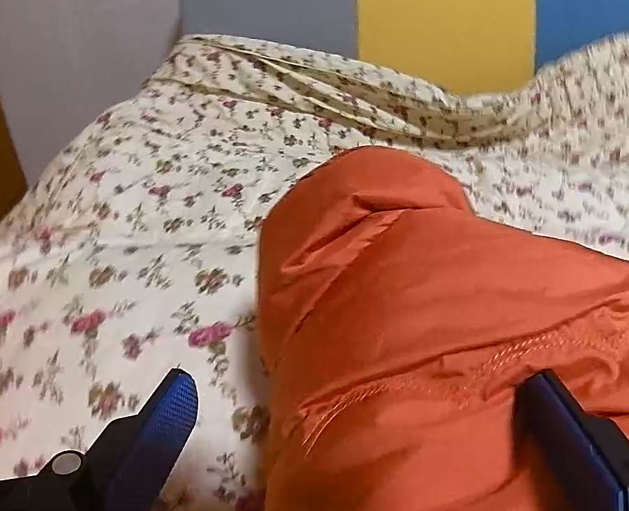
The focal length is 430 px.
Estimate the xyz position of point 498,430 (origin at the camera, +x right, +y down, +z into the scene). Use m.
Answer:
(0.044, 0.043, 0.092)

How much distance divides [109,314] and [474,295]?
272 millimetres

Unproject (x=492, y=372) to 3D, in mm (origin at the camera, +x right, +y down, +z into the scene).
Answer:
(45, 30, 101)

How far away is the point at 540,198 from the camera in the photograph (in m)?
0.50

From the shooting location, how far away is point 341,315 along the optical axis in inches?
5.08

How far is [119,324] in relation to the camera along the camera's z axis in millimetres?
289

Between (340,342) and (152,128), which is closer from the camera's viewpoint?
(340,342)

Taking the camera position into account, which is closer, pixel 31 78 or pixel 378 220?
pixel 378 220

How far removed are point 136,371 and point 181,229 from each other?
24.6cm

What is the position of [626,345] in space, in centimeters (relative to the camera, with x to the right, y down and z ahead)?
(9.3, 2.7, 10.3)

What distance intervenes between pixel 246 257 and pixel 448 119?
0.58 meters

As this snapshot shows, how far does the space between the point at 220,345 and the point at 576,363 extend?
8.71 inches

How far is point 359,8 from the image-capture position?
2.448 ft

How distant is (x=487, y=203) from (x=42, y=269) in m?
0.48

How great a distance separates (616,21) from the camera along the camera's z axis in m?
0.70

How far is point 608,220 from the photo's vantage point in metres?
0.45

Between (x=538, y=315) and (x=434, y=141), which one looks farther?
(x=434, y=141)

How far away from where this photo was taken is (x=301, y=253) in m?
0.16

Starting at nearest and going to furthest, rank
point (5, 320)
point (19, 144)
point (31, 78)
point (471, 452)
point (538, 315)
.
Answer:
point (471, 452) → point (538, 315) → point (5, 320) → point (31, 78) → point (19, 144)

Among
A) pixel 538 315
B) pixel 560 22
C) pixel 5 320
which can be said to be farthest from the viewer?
pixel 560 22

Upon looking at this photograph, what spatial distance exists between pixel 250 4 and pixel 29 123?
1077 millimetres

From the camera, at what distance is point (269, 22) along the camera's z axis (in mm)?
776

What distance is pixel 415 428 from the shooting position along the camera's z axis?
9.3 centimetres
